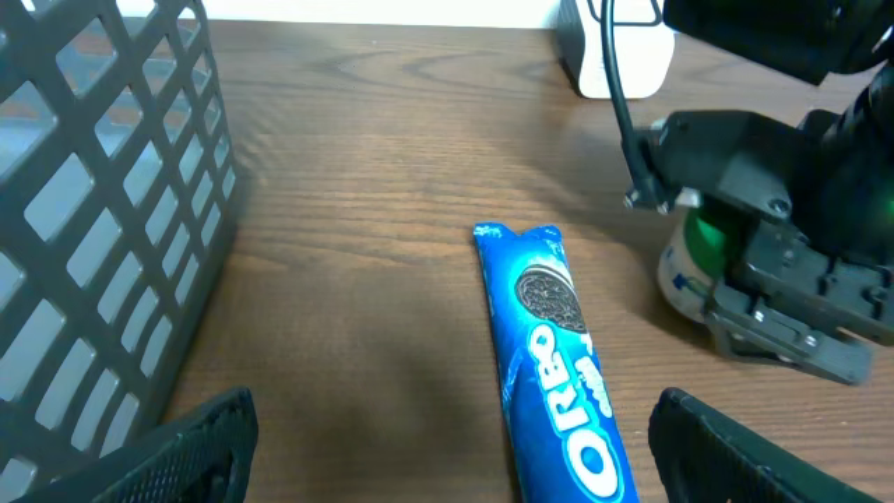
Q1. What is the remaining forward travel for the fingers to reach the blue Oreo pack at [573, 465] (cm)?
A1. 6.9 centimetres

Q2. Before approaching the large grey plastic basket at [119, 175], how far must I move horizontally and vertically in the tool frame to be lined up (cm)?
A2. Left 11.1 centimetres and up 2.9 centimetres

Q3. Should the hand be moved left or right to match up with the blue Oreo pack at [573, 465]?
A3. Right

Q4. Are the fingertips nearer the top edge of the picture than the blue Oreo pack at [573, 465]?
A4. Yes

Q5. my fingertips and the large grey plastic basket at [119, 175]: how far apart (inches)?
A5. 5.4 inches

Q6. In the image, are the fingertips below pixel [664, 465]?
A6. No

